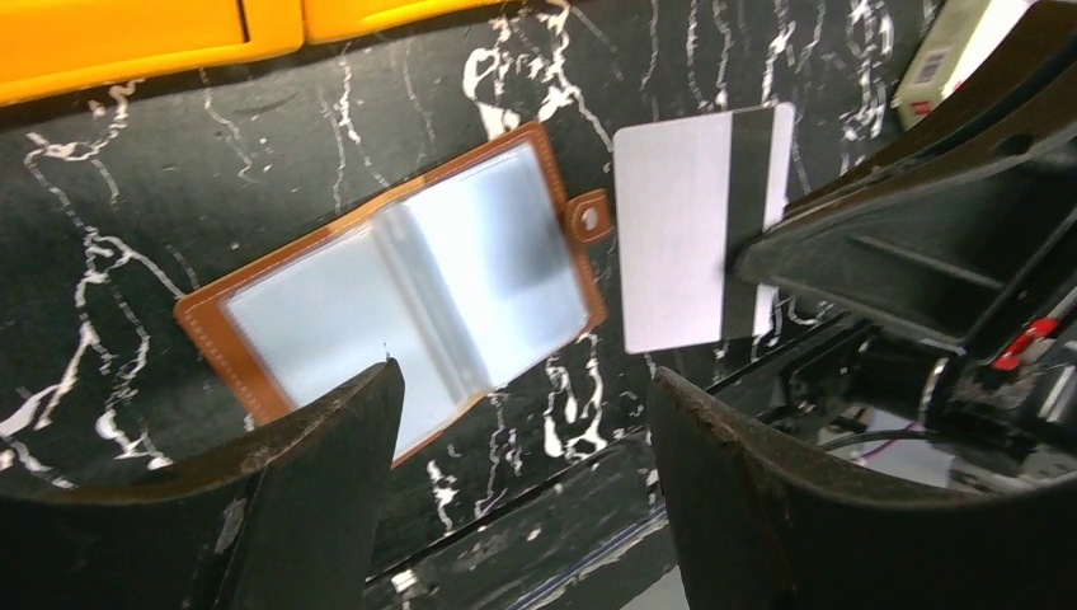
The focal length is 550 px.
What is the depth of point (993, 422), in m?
0.343
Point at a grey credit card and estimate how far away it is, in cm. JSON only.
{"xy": [701, 165], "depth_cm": 16.8}
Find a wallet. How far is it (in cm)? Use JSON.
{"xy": [438, 280], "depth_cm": 22.4}
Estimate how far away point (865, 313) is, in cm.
18.6
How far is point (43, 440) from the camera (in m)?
0.175
